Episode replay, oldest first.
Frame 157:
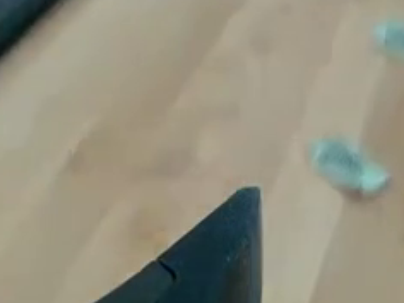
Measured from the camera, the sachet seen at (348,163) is 36.2 cm away.
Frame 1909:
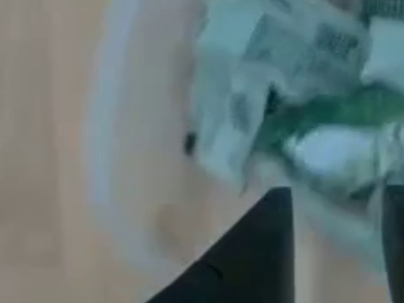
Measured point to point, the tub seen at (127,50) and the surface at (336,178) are 7.8 cm apart.
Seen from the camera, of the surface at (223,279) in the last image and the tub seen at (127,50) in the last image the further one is the tub seen at (127,50) in the last image.
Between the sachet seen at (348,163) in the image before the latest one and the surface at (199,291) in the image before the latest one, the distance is 31.0 cm.
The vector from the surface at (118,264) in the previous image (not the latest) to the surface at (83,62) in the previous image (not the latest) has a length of 19.2 cm.
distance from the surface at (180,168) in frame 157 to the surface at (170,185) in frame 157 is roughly 1.5 cm
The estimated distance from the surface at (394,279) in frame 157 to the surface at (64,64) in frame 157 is 30.5 cm.
